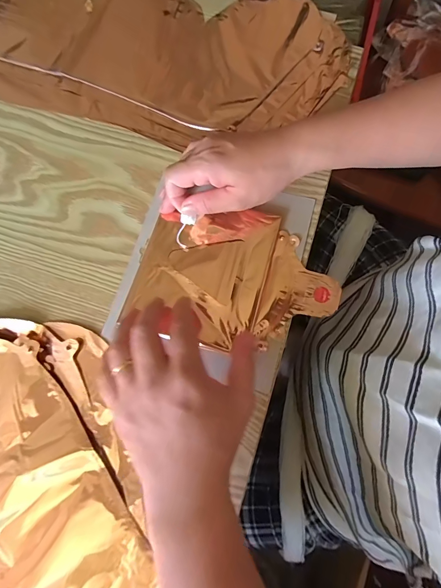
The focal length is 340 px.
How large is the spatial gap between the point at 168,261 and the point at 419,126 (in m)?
0.255

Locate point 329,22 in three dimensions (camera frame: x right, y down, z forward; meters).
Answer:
(0.134, -0.335, 0.363)

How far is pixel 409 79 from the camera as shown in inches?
23.99

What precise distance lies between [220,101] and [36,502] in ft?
1.353

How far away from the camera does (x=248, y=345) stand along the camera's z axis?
0.971 ft

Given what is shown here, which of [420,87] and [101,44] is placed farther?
[101,44]

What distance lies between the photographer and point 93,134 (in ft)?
1.245

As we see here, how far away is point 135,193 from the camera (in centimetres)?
36.3

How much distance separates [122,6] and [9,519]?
0.540 meters

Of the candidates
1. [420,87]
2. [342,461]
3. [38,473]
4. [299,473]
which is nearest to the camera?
[420,87]

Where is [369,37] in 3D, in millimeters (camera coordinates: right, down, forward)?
(318, -549, 626)

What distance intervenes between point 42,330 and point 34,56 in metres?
0.323

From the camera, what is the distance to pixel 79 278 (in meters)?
0.358

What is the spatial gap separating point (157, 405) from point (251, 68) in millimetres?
360

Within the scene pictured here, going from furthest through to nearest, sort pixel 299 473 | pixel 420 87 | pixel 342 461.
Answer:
pixel 299 473
pixel 342 461
pixel 420 87

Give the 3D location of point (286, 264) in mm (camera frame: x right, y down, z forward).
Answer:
(66, -32, 329)

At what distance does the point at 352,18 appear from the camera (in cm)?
57.3

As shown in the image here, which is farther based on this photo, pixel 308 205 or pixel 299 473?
pixel 299 473

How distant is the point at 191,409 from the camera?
24.4cm

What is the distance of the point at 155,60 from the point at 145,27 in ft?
0.176

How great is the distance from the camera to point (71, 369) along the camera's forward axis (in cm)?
34.4

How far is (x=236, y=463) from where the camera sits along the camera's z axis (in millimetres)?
316

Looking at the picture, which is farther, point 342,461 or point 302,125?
point 342,461
